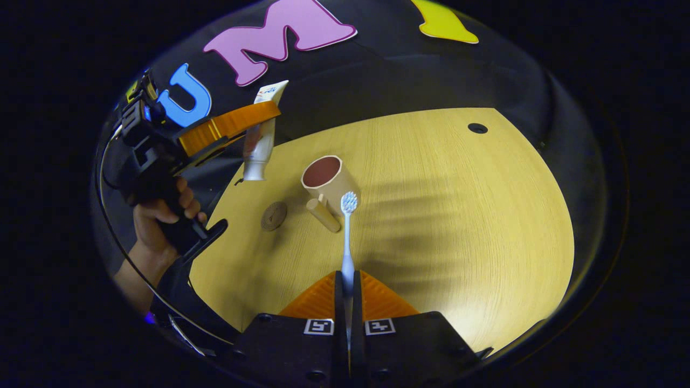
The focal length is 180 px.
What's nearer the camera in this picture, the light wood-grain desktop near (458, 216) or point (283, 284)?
The light wood-grain desktop near (458, 216).
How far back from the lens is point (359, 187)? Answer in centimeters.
36.0 centimeters.
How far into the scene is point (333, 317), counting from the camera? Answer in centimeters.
7.2 centimeters.
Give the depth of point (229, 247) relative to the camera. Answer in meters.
0.440 meters.
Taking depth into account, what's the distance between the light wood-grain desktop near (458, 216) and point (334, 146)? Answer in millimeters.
402 millimeters.
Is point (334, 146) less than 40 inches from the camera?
Yes.
